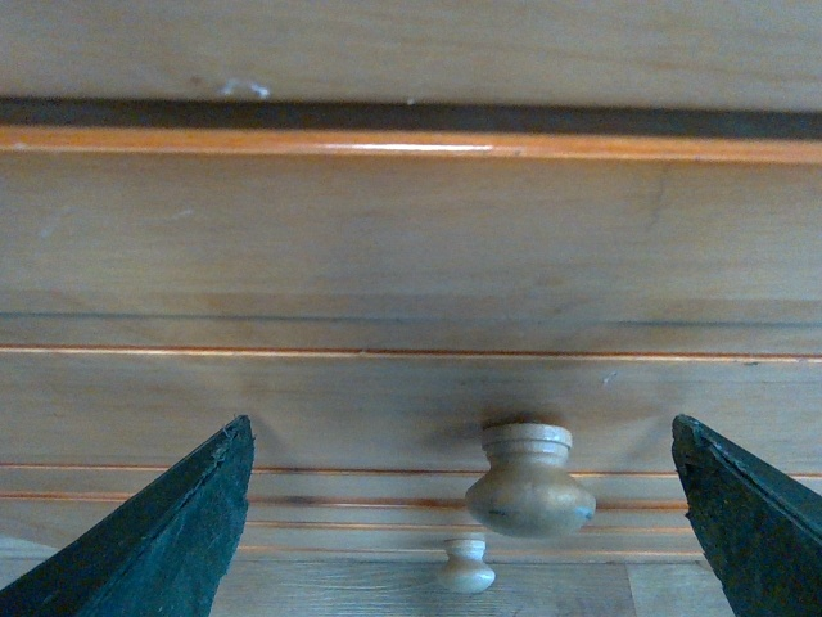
Q: Figure out the distance from the fingertips to the round wooden knob @ (527, 498). I need it in centimetres. Roughly is fine. Write numbers in words.
A: two centimetres
